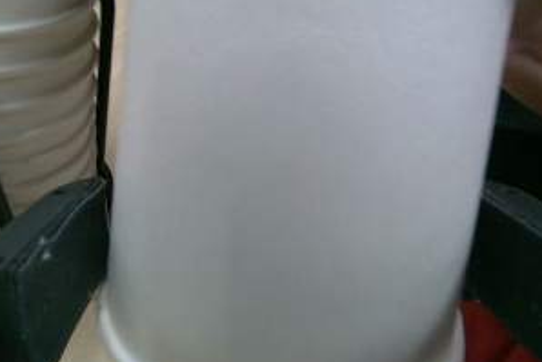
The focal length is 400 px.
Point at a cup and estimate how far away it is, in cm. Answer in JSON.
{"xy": [299, 170], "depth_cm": 5.1}
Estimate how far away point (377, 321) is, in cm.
5.9
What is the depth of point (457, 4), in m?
0.048
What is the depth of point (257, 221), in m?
0.054
